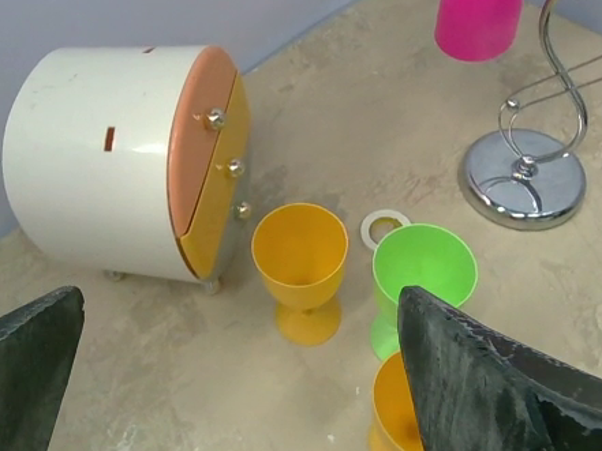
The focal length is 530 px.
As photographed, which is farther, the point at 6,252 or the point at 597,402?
the point at 6,252

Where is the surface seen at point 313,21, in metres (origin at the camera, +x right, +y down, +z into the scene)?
(0.020, -0.347, 0.890)

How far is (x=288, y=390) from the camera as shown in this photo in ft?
1.849

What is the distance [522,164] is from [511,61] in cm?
22.2

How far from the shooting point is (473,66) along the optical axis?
0.797m

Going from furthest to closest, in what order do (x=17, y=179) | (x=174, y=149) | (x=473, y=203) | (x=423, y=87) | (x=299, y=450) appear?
(x=423, y=87) > (x=473, y=203) > (x=299, y=450) > (x=17, y=179) > (x=174, y=149)

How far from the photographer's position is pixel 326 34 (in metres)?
0.861

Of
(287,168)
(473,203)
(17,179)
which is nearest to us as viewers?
(17,179)

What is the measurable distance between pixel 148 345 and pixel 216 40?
44.7 centimetres

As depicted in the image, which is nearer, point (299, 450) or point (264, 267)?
point (264, 267)

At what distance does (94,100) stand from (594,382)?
45.9 centimetres

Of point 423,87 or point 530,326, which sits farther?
point 423,87

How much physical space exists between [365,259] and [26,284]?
0.425m

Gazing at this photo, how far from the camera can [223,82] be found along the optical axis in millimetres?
534

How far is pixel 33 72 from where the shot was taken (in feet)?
1.600

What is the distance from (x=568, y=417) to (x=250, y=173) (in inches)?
26.11

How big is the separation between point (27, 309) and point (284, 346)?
0.486 metres

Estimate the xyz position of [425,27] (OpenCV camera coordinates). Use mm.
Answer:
(198, -318, 852)

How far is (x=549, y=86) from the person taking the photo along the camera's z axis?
76.6cm

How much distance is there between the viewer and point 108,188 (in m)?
0.451

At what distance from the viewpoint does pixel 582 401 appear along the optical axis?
7.5 cm

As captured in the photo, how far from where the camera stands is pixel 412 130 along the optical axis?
74.1 centimetres

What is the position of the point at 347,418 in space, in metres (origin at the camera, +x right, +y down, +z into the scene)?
(0.046, 0.196, 0.545)
